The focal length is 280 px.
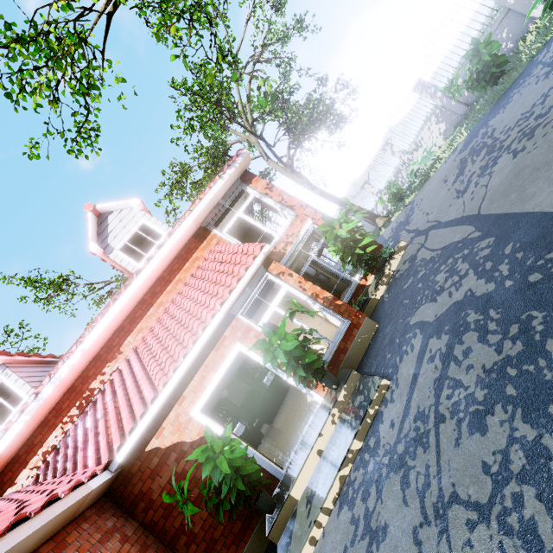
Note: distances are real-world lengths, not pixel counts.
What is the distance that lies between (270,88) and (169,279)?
6321 mm

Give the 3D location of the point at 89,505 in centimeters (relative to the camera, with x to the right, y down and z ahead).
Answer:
(-328, 401, 485)

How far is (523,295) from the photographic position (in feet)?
8.74

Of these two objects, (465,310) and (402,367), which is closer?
(465,310)

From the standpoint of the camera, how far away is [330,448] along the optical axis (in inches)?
181

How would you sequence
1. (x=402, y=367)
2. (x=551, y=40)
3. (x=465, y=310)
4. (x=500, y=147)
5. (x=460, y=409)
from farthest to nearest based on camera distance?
(x=551, y=40)
(x=500, y=147)
(x=402, y=367)
(x=465, y=310)
(x=460, y=409)

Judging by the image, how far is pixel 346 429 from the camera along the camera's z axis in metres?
4.39

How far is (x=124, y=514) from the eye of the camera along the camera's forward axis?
5.21m

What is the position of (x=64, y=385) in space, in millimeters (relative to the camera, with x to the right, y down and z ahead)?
(-5802, 2990, 7562)

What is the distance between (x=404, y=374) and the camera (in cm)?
398

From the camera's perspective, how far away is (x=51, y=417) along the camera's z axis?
755 centimetres

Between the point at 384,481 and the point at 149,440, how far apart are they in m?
4.73

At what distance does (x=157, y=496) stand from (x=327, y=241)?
6.78 metres

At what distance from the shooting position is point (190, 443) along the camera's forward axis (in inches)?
222

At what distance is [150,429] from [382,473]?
4.66 m

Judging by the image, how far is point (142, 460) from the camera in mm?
5520

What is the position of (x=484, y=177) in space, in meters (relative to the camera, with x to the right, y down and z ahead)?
(4.16, -1.98, 5.54)

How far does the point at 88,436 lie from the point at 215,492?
382 centimetres

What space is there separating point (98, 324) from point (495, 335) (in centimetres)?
878

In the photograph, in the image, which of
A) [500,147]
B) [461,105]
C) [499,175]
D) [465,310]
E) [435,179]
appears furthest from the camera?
[461,105]

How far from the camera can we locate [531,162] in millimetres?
4023

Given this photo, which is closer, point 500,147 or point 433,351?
point 433,351

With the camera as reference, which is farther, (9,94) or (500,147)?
(9,94)
